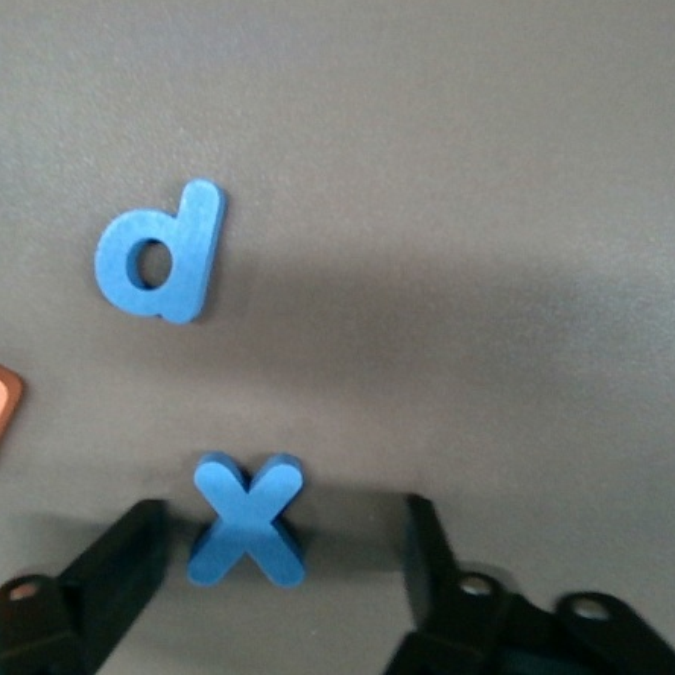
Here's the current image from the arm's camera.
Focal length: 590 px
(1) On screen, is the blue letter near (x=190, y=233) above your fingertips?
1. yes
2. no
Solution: 1
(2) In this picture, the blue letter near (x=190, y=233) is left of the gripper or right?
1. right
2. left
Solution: 2
